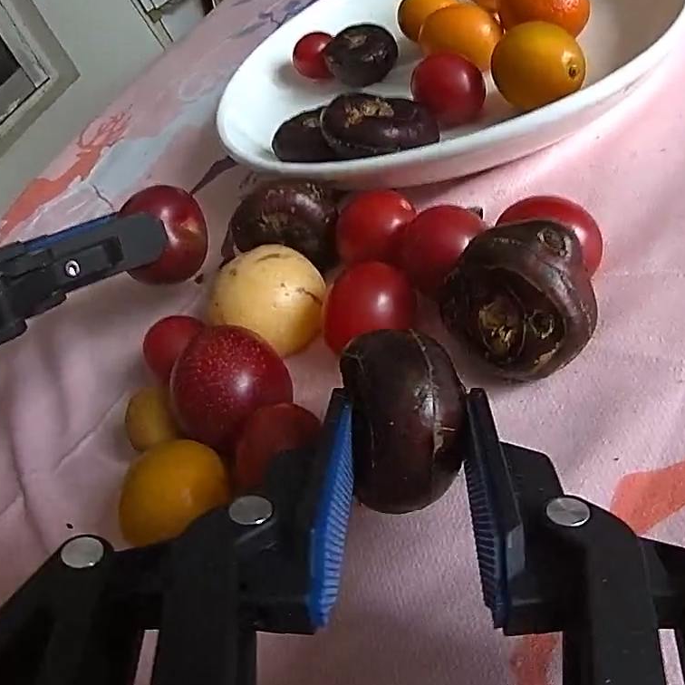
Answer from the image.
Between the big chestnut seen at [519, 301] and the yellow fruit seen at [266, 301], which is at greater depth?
yellow fruit
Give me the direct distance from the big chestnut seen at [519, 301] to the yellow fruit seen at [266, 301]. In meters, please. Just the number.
0.085
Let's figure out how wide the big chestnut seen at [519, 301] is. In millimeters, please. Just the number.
40
